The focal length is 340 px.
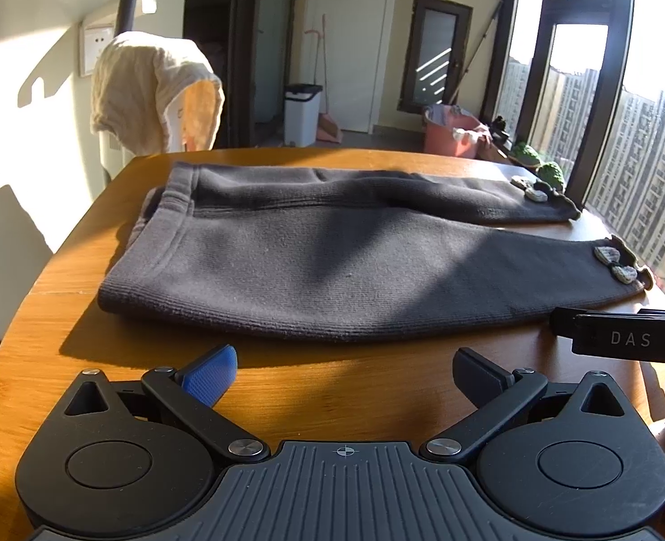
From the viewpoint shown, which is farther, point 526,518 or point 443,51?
point 443,51

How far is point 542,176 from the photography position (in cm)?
133.7

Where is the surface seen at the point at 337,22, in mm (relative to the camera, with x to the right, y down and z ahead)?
(22, -1757, 1918)

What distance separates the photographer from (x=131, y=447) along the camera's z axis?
54mm

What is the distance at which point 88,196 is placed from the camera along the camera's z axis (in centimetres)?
54.6

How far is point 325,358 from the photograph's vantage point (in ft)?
0.545

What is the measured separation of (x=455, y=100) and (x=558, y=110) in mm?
1019

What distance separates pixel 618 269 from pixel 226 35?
177.7 cm

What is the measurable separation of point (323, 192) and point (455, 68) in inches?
98.58

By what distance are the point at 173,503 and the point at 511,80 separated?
2.693m

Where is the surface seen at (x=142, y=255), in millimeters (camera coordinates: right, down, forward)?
(-117, -9, 183)

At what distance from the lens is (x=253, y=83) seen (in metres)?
1.517

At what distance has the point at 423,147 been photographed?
86.60 inches

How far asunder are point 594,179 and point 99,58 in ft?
5.358

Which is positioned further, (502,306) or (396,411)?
(502,306)

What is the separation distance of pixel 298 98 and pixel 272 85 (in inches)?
17.86

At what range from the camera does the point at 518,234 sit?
10.70 inches

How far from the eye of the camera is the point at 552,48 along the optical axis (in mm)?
1268

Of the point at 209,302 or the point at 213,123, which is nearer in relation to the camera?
the point at 209,302

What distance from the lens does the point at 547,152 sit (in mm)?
1495

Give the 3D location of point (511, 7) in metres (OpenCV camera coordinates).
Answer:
(1.276, -1.911, 1.612)

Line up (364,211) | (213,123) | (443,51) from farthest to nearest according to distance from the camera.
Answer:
(443,51), (213,123), (364,211)

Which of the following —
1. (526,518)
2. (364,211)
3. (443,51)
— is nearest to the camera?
(526,518)
